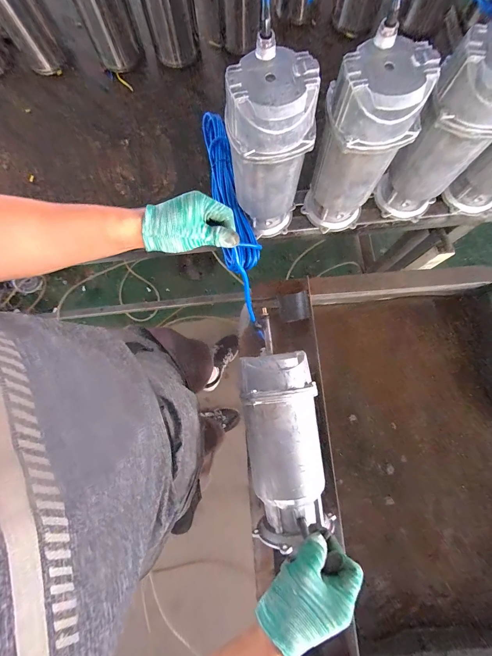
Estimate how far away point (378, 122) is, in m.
0.449
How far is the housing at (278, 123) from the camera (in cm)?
50.4
